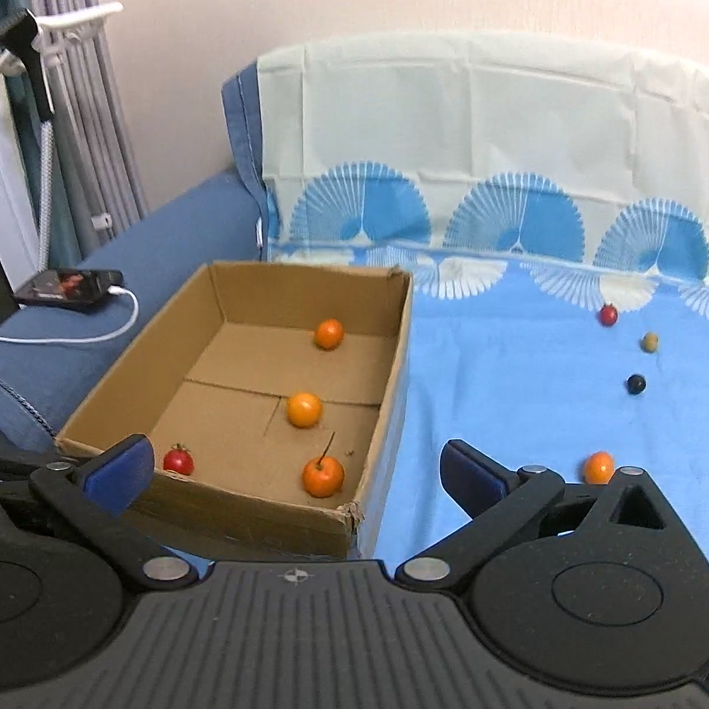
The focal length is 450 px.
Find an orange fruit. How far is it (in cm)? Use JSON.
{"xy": [303, 408], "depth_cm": 46.0}
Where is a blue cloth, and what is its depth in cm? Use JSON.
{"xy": [27, 389], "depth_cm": 39.2}
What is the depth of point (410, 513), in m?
0.392
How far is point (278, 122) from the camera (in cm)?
77.1
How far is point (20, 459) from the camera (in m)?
0.130
